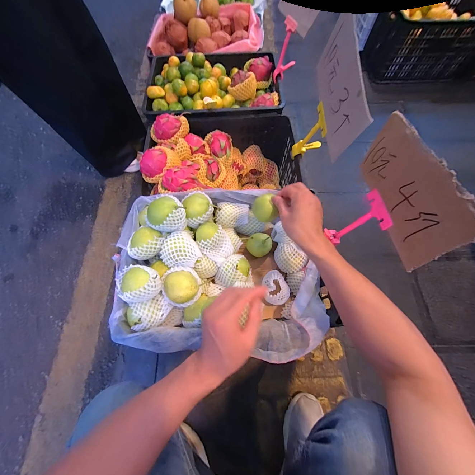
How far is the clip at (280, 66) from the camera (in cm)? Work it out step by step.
Endpoints: (290, 15), (274, 83)
Real size ≈ 23.7 cm
Apparent size = √((290 - 274)² + (83 - 15)²) = 70 px
Focal length ≈ 200 px
Distance = focal length × real size / apparent size = 200 × 23.7 / 70 = 67.7 cm
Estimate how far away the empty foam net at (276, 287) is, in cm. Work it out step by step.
Endpoints: (275, 269), (275, 305)
Real size ≈ 8.3 cm
Apparent size = 305 - 269 = 36 px
Distance = focal length × real size / apparent size = 200 × 8.3 / 36 = 46.1 cm
